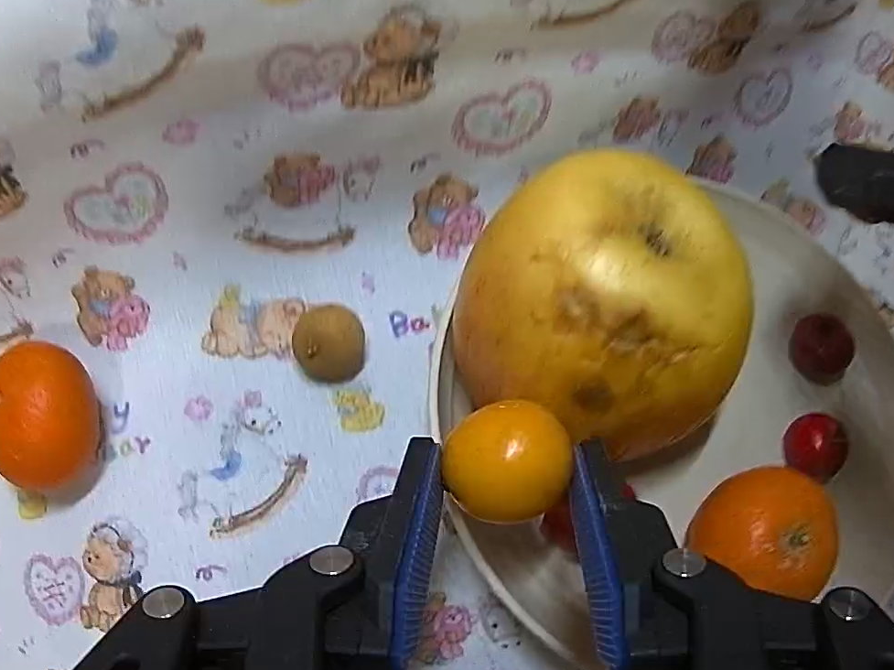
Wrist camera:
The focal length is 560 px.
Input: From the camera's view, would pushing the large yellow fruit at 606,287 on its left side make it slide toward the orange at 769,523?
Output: yes
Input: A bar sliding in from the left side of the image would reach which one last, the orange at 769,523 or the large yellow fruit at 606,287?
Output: the orange
